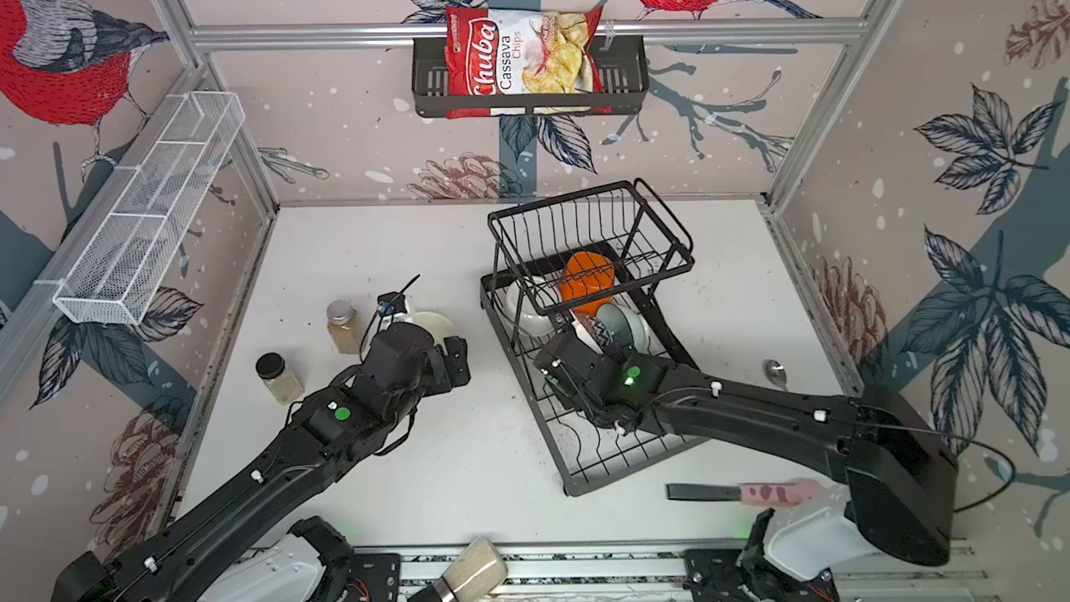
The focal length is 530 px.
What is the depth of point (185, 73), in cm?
95.4
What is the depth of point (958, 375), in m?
0.78
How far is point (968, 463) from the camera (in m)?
0.77
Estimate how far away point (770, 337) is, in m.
1.02
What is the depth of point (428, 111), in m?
0.94
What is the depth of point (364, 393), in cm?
59.3
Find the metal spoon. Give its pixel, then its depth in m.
(776, 371), 0.945 m
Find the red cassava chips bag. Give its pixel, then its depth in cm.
(487, 50), 87.8 cm
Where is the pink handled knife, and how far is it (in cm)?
(774, 492), 79.9 cm
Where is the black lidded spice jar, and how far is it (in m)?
(269, 364), 0.865 m
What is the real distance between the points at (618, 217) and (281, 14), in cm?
68.9
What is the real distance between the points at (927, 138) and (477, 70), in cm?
71.1
